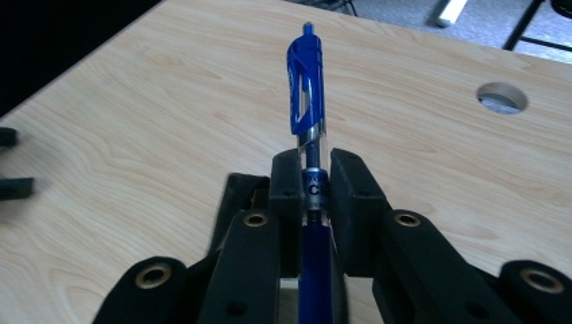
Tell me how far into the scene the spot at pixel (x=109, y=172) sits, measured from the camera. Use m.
0.325

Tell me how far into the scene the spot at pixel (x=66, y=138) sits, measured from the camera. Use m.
0.362

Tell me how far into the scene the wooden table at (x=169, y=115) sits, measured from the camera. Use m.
0.364

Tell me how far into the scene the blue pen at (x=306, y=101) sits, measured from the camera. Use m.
0.108

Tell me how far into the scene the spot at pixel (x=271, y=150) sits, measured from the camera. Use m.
0.317

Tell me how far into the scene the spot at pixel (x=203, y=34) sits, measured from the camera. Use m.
0.454

